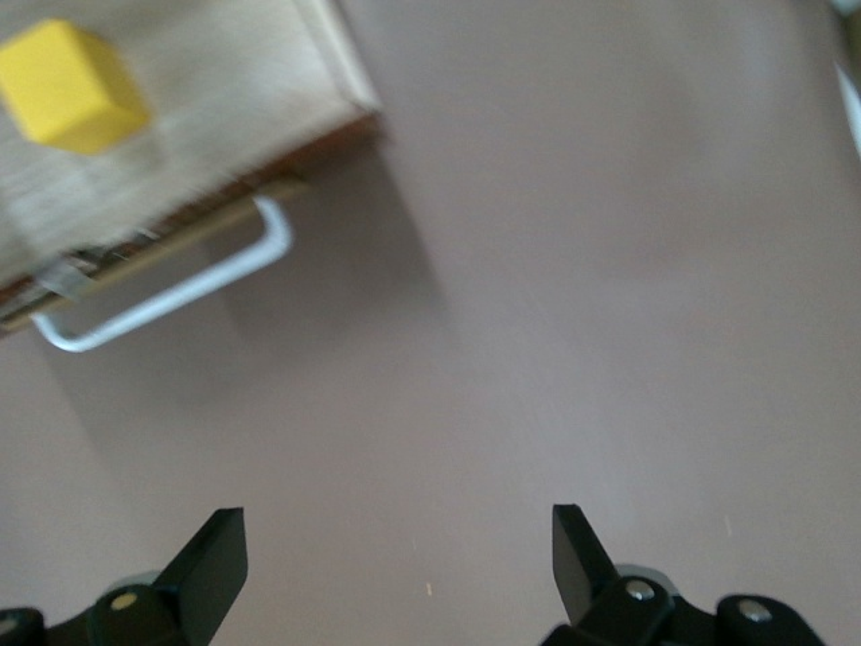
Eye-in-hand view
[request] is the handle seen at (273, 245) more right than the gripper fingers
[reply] no
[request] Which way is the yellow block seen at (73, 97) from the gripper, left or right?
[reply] left
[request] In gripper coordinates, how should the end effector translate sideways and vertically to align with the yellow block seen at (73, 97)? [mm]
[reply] 184 millimeters to the left; 169 millimeters up
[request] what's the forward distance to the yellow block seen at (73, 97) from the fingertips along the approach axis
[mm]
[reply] 138 millimeters
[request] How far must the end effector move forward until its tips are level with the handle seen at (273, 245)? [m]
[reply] 0.17 meters
